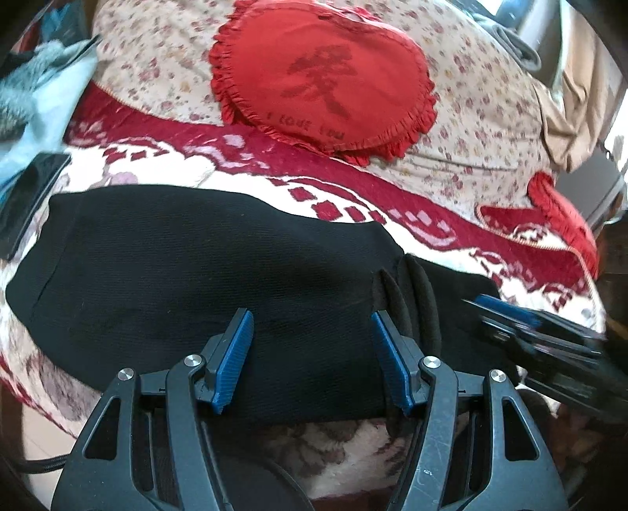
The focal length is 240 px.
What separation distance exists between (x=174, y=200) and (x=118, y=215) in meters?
0.042

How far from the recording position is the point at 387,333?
0.324ft

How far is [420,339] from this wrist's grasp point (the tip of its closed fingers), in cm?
7.3

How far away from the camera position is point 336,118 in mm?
354

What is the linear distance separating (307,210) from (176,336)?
158 mm

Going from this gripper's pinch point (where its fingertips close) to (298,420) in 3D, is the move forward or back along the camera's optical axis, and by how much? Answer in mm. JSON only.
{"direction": "back", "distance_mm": 27}

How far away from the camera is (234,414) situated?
0.095m

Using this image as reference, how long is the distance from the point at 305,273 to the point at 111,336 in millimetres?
120

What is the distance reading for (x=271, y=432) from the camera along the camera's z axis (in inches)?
4.86

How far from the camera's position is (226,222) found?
0.145 metres

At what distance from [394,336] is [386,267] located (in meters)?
0.084

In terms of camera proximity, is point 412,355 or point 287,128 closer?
point 412,355

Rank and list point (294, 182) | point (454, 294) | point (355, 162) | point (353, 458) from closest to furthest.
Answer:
point (353, 458) → point (454, 294) → point (294, 182) → point (355, 162)

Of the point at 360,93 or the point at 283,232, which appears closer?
the point at 283,232

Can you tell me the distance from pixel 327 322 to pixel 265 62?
38.6cm

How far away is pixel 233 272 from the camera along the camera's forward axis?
13.0 cm

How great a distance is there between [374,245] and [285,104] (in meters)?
0.294

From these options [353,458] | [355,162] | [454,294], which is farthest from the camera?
[355,162]

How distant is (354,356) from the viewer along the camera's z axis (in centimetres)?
12.8

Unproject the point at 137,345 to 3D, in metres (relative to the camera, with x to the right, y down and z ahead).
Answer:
(-0.087, 0.044, 0.093)

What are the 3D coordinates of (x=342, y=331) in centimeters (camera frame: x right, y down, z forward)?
(1.8, 4.3, 13.5)

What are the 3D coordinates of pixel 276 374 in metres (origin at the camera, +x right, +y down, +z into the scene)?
(-0.017, 0.058, 0.110)

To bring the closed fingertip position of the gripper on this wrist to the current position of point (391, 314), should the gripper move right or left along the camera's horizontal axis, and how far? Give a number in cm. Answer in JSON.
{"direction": "right", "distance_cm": 5.2}

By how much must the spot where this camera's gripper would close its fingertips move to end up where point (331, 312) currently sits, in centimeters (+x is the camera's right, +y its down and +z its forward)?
(1.2, -0.2, 1.0)

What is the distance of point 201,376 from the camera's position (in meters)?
0.072

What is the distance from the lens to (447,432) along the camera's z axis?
0.147 feet
